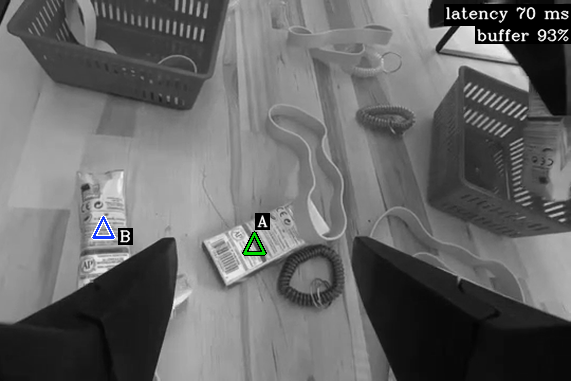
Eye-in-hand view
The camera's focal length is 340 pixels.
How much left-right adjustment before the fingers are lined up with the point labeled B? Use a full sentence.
The off-center distance of the point labeled B from the gripper centerline is 103 mm to the left.
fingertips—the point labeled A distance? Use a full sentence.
The separation between the fingertips and the point labeled A measures 148 mm.
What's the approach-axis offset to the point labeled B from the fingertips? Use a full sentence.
Ignoring sideways offset, the point labeled B is ahead of the fingertips along the gripper's axis by 110 mm.
